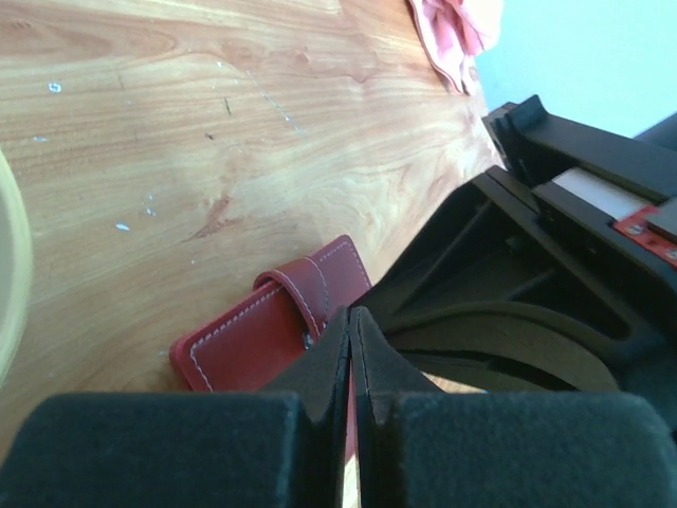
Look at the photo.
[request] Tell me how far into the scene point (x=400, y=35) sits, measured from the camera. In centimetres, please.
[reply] 35.8 cm
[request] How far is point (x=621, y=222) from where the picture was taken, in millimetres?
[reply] 80 mm
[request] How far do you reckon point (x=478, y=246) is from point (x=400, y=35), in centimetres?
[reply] 27.6 cm
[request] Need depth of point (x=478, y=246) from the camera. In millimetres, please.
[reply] 140 mm
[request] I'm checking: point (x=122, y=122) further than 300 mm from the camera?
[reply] no
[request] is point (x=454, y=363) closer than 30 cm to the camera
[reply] yes
